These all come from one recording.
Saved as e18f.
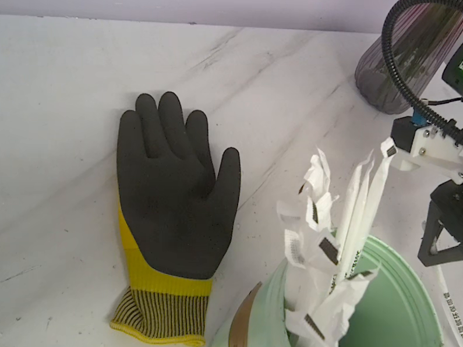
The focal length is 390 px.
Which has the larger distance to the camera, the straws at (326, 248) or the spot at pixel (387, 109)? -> the spot at pixel (387, 109)
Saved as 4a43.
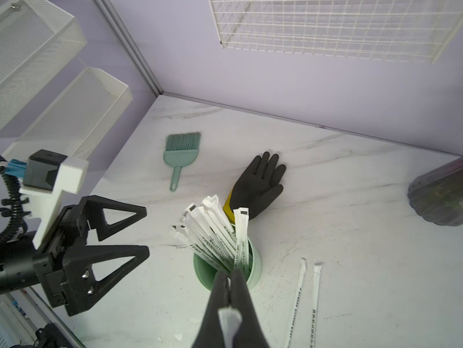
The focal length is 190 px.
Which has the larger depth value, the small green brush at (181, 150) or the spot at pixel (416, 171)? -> the small green brush at (181, 150)
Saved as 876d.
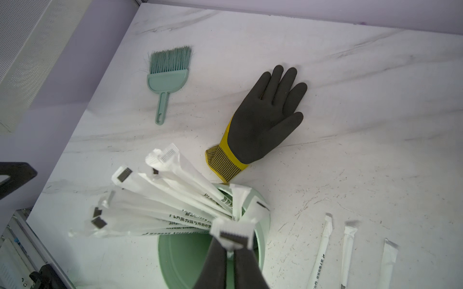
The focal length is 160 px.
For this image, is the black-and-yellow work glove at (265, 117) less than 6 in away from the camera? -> no
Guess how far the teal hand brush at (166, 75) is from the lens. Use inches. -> 16.3 in
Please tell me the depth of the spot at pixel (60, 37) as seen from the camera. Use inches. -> 13.0 in
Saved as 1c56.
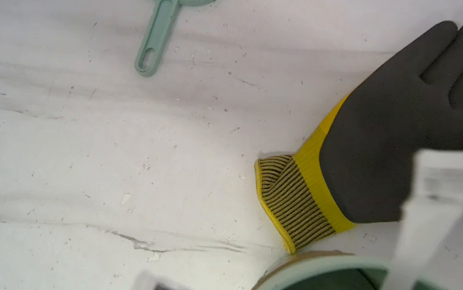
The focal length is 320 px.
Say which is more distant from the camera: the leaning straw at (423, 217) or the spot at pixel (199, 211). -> the spot at pixel (199, 211)
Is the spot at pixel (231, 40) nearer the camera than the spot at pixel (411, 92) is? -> no
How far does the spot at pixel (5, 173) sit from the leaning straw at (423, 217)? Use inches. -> 13.9 in
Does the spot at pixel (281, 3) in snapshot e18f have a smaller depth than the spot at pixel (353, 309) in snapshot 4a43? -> no
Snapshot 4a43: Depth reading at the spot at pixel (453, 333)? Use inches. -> 13.5 in
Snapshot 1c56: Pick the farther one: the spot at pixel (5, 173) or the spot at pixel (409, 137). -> the spot at pixel (5, 173)
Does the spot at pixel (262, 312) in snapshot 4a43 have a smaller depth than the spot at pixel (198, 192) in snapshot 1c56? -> no
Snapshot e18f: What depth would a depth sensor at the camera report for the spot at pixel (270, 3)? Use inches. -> 23.1 in
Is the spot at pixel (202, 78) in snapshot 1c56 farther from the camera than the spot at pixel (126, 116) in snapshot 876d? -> no
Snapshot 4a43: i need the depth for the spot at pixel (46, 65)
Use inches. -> 15.0 in
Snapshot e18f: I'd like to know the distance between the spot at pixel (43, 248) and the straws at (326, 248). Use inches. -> 10.5 in
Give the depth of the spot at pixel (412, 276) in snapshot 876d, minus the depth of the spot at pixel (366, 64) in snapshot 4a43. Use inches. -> -7.2 in
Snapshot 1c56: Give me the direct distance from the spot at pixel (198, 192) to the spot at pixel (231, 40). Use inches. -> 5.5 in
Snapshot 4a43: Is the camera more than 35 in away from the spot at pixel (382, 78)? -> no
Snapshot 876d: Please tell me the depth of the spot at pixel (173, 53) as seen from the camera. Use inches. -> 16.5 in
